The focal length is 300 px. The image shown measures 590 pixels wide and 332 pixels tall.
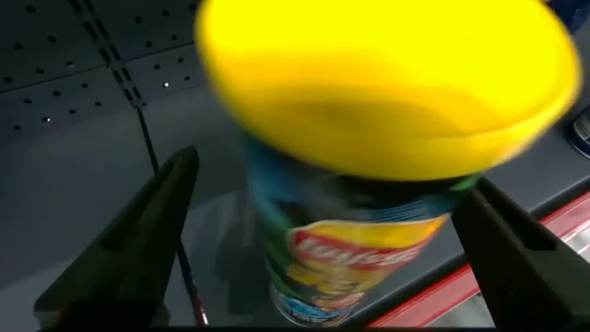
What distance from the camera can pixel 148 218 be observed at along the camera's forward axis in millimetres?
89

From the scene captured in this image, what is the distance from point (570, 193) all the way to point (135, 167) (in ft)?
1.37

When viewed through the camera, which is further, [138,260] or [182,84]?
[182,84]

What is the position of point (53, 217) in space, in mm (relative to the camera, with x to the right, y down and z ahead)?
(-217, 40, 271)

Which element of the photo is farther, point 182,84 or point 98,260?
point 182,84

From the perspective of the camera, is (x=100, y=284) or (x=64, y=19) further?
(x=64, y=19)

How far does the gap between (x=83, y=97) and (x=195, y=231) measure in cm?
19.9

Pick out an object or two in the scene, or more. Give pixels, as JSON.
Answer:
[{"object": "can", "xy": [350, 249]}]

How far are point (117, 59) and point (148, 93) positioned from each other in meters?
0.05

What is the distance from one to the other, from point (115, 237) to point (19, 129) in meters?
0.34

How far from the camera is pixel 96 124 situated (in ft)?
1.10

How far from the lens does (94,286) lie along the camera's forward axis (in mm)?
69

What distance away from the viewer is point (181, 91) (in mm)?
364

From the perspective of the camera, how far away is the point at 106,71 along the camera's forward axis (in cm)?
31.3

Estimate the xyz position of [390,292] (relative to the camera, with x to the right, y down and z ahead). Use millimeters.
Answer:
(73, 92, 232)

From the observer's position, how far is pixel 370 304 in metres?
0.23

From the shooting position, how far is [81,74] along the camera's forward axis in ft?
1.00

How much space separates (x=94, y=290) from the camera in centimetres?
6.8
